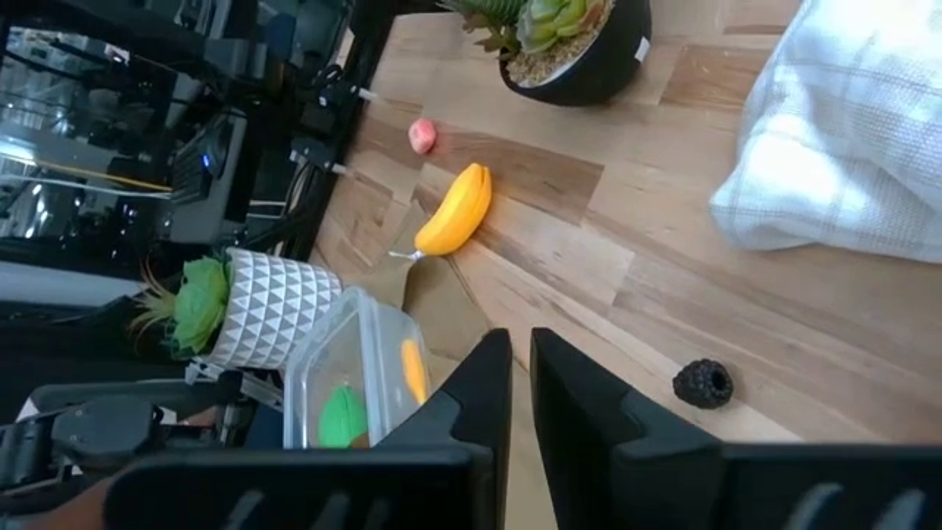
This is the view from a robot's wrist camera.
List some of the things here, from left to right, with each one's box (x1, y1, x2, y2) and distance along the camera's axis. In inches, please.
1. green succulent plant: [130, 258, 230, 358]; 19.2 in
2. white geometric plant pot: [202, 247, 341, 370]; 20.0 in
3. clear plastic container: [284, 287, 428, 449]; 18.0 in
4. green toy vegetable: [318, 384, 368, 449]; 16.9 in
5. brown paper: [355, 203, 490, 361]; 16.7 in
6. orange toy vegetable: [400, 339, 428, 406]; 15.7 in
7. pink toy fruit: [408, 118, 437, 155]; 18.8 in
8. yellow toy banana: [415, 163, 492, 258]; 15.1 in
9. black plant pot: [500, 0, 652, 106]; 10.9 in
10. black toy blackberry: [673, 359, 733, 409]; 8.6 in
11. white checkered cloth: [711, 0, 942, 262]; 7.5 in

